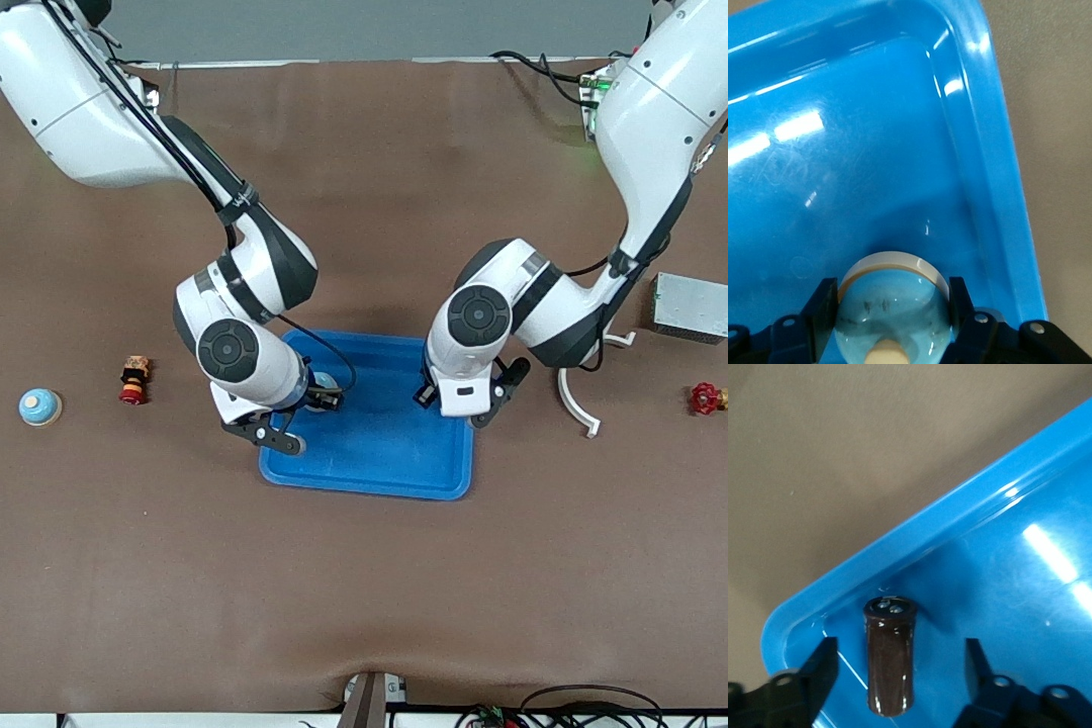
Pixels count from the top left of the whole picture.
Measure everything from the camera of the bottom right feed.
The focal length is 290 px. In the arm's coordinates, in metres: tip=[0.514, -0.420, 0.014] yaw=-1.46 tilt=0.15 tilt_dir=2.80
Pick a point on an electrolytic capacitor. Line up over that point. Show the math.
Electrolytic capacitor: at (890, 660)
Spot straight below the gripper: (900, 660)
Offset right in the picture ≈ -0.004 m
Offset up in the picture ≈ 0.007 m
Picture right, in the arm's axes = (cos(yaw), sin(yaw)) = (cos(-1.46), sin(-1.46)) = (0.111, -0.994)
Picture up, in the arm's axes = (-sin(yaw), cos(yaw)) = (0.994, 0.111)
Move = offset right * picture right + offset up * picture up = -0.004 * (0.111, -0.994) + 0.007 * (0.994, 0.111) = (0.007, 0.005) m
New position = tip + move = (0.514, -0.420) + (0.007, 0.005) = (0.521, -0.415) m
Length of the move = sqrt(0.007^2 + 0.005^2) = 0.009 m
Lined up before the move (within 0.02 m)? 0.009 < 0.02, so yes
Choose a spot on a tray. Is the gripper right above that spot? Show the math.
Tray: at (940, 523)
Spot straight below the gripper: (900, 660)
Offset right in the picture ≈ 0.022 m
Offset up in the picture ≈ 0.078 m
Picture right, in the arm's axes = (cos(yaw), sin(yaw)) = (cos(-1.46), sin(-1.46)) = (0.111, -0.994)
Picture up, in the arm's axes = (-sin(yaw), cos(yaw)) = (0.994, 0.111)
Move = offset right * picture right + offset up * picture up = 0.022 * (0.111, -0.994) + 0.078 * (0.994, 0.111) = (0.080, -0.013) m
New position = tip + move = (0.514, -0.420) + (0.080, -0.013) = (0.594, -0.433) m
Length of the move = sqrt(0.080^2 + (-0.013)^2) = 0.081 m
Lined up (within 0.02 m)? 0.081 >= 0.02, so no
